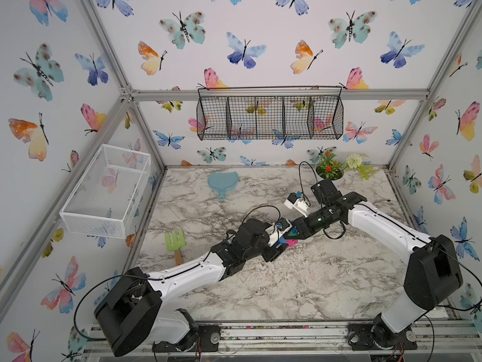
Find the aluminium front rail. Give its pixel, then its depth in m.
(286, 339), 0.762 m
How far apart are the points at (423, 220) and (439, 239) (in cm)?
65.1
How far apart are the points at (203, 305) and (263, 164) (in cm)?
72.5
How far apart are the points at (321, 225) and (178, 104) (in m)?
0.759
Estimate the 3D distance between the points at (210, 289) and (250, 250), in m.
0.300
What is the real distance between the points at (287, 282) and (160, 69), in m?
0.914
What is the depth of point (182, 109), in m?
1.020
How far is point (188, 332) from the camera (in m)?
0.638
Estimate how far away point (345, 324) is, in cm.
78.7
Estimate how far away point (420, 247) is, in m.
0.473
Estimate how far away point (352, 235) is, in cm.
99.1
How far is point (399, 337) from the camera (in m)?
0.699
